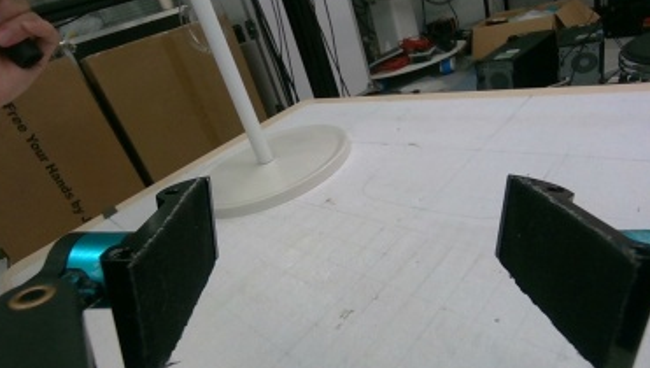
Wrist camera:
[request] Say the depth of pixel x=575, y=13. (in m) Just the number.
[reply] 2.24
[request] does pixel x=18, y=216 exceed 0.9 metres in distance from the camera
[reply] Yes
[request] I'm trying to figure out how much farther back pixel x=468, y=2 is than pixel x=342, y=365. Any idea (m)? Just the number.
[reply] 2.91
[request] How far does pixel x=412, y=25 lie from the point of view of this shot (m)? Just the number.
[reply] 3.11
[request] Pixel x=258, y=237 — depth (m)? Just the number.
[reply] 0.34
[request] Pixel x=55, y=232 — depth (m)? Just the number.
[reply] 1.70
